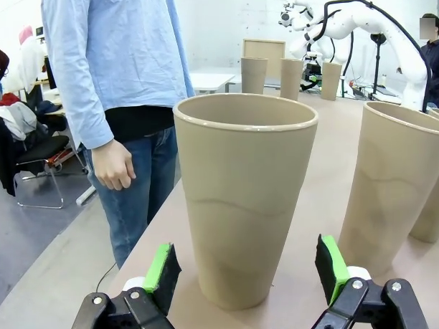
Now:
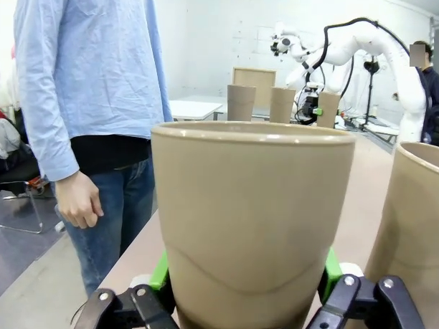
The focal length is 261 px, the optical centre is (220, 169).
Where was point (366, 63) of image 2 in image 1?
[372, 35]
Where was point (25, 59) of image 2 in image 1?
[61, 45]
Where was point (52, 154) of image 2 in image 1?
[90, 125]
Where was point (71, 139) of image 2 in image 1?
[105, 111]
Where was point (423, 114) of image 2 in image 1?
[424, 84]
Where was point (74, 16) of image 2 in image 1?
[101, 3]
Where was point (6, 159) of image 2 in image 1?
[24, 140]
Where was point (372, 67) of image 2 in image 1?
[379, 39]
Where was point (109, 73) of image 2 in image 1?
[137, 52]
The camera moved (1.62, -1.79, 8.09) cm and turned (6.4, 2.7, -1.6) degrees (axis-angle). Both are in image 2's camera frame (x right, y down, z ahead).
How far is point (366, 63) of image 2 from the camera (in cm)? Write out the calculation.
Same point in image 1: (372, 35)
Lens distortion: too large to triangulate
Depth ~ 195.6 cm
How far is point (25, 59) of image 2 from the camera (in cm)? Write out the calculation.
Same point in image 1: (61, 45)
Lens distortion: too large to triangulate
Depth ~ 34.1 cm
